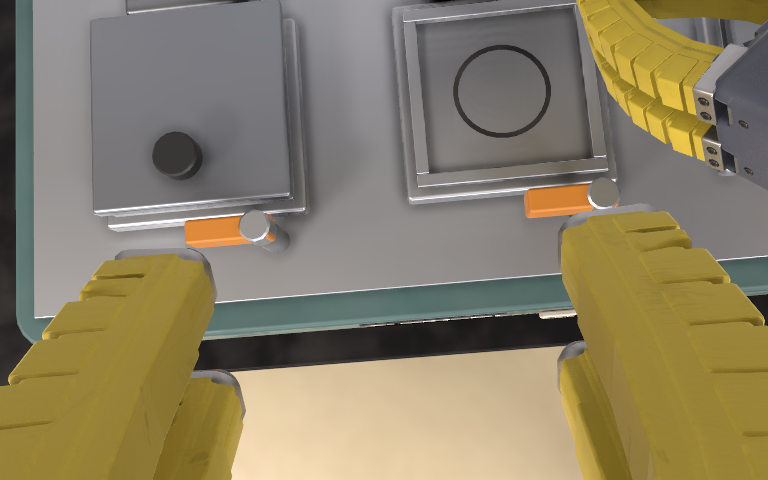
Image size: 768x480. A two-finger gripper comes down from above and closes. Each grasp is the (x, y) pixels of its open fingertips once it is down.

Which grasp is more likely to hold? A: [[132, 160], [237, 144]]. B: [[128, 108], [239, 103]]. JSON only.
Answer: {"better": "A", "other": "misses"}

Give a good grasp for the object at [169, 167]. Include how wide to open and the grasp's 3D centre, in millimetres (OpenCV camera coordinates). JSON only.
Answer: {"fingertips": [[161, 194], [210, 129]], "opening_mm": 47, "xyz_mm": [-115, -45, 416]}

